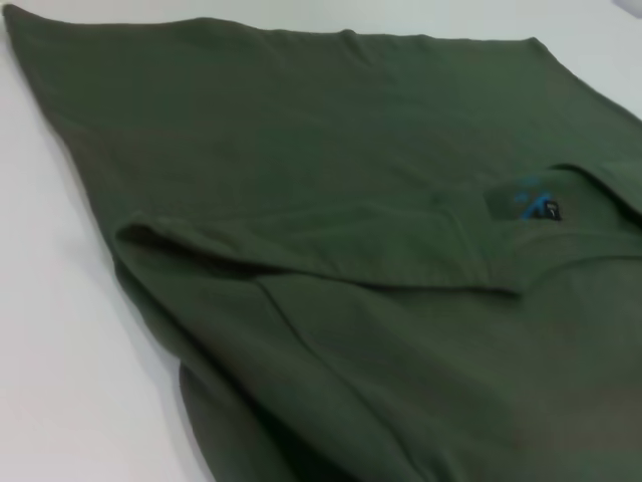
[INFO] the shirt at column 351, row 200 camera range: 35.2 centimetres
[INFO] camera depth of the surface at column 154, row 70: 39.7 centimetres
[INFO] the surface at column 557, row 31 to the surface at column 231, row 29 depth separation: 24.0 centimetres
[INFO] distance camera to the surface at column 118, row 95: 36.5 centimetres
